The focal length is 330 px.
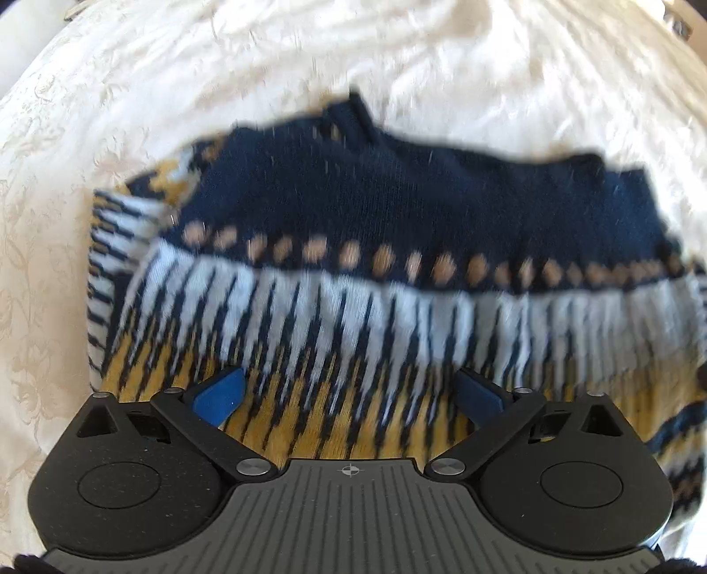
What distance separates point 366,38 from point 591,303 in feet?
0.828

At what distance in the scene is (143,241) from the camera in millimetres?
146

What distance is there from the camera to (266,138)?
161mm

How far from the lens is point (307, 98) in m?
0.183

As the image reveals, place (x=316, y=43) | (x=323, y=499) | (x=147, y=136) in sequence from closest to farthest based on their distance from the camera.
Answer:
(x=323, y=499) < (x=147, y=136) < (x=316, y=43)

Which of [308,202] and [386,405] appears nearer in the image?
[386,405]

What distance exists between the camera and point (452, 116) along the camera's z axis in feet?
0.598

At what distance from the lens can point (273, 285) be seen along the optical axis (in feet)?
0.441

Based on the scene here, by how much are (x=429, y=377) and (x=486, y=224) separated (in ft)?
0.252

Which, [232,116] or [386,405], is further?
[232,116]

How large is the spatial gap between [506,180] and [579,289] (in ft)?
0.248

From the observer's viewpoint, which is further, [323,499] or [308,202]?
[308,202]

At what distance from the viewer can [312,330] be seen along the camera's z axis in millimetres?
130

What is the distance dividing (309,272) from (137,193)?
0.124 meters

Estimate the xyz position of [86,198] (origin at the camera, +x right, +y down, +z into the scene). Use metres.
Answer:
(-0.182, -0.066, 0.165)

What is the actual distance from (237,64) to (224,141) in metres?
0.106

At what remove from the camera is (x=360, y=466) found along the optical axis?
2.42 inches

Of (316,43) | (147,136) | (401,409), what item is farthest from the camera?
(316,43)

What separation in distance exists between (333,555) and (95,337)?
0.167 m

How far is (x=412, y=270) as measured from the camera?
0.442 ft

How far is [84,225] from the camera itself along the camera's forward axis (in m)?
0.160

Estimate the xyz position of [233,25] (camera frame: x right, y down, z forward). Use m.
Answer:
(-0.113, -0.260, 0.221)

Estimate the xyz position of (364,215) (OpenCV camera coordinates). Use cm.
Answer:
(0.6, -3.5, 14.4)
